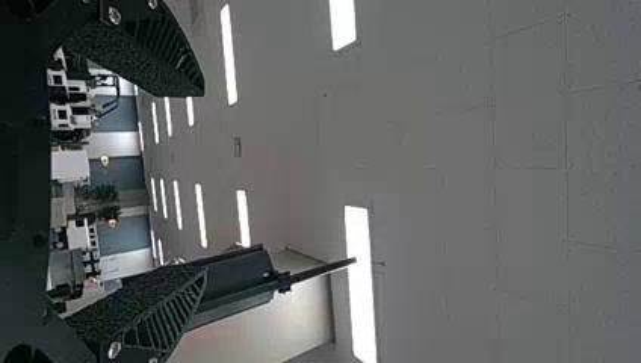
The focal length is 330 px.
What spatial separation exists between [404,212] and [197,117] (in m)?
5.111

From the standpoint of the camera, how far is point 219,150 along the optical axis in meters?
5.113

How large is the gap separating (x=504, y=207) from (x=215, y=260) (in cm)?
146.1

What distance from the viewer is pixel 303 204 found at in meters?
3.135

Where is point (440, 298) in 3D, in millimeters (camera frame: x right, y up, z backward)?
(666, -688, -1896)

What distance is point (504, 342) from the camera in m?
1.593

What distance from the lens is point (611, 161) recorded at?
3.859ft

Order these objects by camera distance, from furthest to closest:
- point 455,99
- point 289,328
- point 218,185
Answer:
point 218,185
point 289,328
point 455,99

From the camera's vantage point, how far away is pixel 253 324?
8.120 feet

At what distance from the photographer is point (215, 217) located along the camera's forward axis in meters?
5.723

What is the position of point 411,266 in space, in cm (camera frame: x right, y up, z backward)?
(54.1, -54.6, -205.8)

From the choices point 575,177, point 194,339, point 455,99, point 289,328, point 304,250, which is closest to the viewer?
point 575,177

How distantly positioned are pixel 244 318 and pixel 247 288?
86.2 cm

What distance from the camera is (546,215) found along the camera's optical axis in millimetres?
1376

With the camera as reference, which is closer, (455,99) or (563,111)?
(563,111)

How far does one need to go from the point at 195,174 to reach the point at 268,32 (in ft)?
13.361

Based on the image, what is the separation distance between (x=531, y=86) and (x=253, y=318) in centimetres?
230.2

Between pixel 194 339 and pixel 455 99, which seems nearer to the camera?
pixel 455 99

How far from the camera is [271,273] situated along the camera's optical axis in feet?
6.044

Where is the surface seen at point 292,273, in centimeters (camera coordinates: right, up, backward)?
(-27.6, -77.4, -273.4)

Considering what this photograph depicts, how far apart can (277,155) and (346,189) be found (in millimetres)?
1212

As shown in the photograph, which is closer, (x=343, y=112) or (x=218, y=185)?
(x=343, y=112)

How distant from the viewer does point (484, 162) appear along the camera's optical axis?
5.188ft
